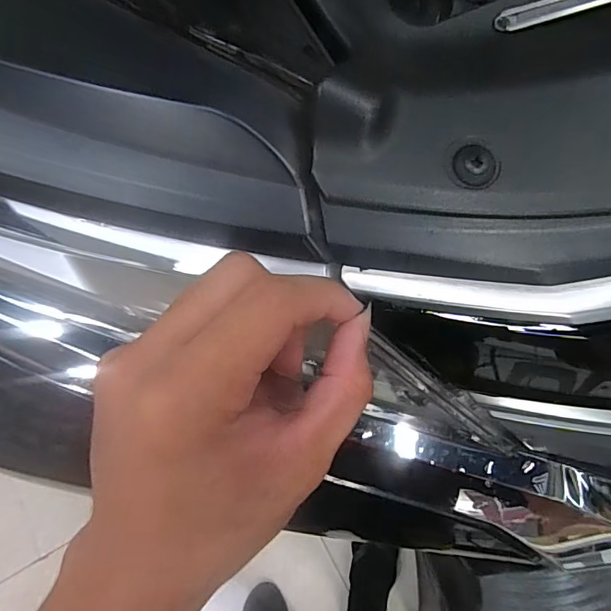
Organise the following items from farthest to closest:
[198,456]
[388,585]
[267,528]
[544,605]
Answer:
[388,585]
[544,605]
[267,528]
[198,456]

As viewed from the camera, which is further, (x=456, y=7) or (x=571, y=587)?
(x=571, y=587)

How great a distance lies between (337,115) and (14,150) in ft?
0.43

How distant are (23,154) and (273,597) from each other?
111.9 cm

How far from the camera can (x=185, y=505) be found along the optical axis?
152 mm

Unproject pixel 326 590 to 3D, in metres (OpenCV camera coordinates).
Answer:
(0.054, 0.648, 1.100)

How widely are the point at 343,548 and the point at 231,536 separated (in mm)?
1076

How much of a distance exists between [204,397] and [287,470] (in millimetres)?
45

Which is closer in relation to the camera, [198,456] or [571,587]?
[198,456]

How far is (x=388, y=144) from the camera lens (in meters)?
0.18

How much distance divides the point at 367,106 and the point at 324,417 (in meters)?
0.12

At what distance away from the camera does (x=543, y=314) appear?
191mm

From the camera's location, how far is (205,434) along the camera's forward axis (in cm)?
14.2

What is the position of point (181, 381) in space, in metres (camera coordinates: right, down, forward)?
(-0.034, 0.022, 0.142)

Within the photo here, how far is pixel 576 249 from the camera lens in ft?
0.60

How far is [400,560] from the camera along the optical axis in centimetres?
108.9

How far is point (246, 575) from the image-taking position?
45.77 inches

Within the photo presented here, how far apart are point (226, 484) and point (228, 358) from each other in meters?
0.04

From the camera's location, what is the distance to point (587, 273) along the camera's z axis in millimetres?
186

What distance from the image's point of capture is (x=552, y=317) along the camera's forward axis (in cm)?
19.2

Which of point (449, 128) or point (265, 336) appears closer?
point (265, 336)

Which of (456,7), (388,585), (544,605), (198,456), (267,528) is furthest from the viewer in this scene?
(388,585)

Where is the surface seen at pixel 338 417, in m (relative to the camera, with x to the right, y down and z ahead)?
(0.013, 0.040, 0.174)
